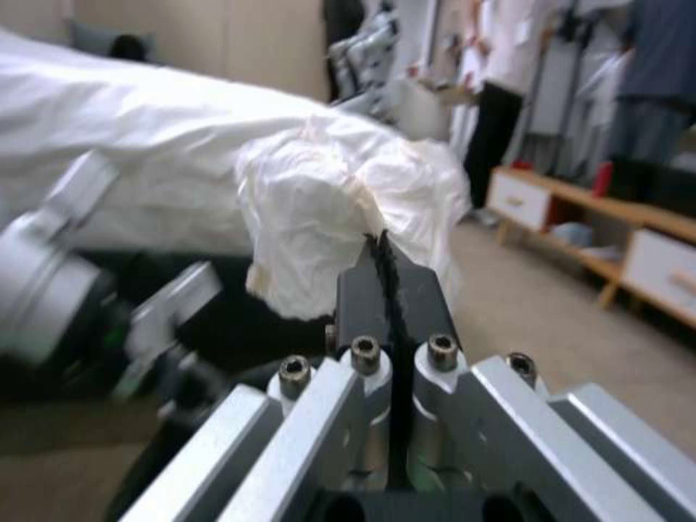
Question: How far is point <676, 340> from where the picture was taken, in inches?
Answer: 60.3 inches

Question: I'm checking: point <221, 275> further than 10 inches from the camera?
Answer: Yes

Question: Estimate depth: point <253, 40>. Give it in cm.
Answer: 368.7 centimeters

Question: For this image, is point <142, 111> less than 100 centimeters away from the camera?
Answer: Yes

